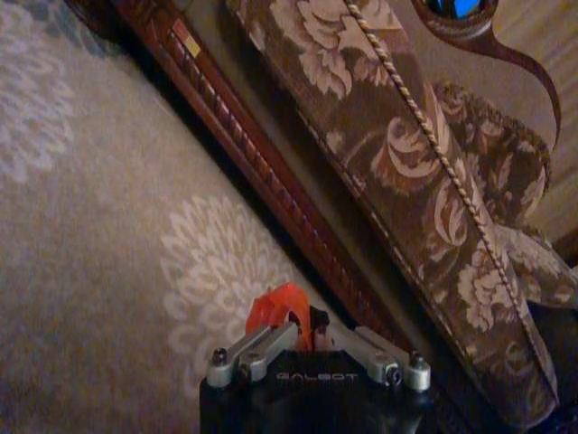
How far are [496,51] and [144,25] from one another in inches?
62.71

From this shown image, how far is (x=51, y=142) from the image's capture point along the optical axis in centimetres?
41.8

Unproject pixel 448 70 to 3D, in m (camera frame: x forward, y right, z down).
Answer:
(1.393, 0.738, -0.530)

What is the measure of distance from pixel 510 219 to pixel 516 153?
9.34 inches

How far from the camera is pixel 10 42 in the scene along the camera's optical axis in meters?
0.434

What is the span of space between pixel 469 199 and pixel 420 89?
21.7cm

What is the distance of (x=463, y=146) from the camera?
122.2cm

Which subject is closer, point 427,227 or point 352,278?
point 427,227

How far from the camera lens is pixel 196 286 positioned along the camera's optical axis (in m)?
0.519

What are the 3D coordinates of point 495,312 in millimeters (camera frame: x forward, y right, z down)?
(739, 511, 176)

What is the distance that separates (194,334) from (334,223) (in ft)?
1.292

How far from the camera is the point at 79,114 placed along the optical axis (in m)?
0.472

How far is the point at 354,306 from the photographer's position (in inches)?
32.17

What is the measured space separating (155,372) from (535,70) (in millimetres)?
1897

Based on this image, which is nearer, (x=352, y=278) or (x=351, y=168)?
(x=351, y=168)

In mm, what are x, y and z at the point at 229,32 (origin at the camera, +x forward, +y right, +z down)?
(568, -124, -273)

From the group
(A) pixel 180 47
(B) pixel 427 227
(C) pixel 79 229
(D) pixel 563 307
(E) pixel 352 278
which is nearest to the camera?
(C) pixel 79 229

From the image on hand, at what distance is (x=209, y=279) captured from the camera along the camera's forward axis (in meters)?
0.551

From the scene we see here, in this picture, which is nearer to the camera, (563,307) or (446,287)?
(446,287)

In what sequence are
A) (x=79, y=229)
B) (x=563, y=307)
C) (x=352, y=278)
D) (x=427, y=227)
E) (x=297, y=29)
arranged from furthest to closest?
(x=563, y=307)
(x=352, y=278)
(x=427, y=227)
(x=297, y=29)
(x=79, y=229)

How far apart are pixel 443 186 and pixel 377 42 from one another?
26.5 centimetres

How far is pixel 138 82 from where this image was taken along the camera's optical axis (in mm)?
622

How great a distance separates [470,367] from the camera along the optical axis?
80.0 cm
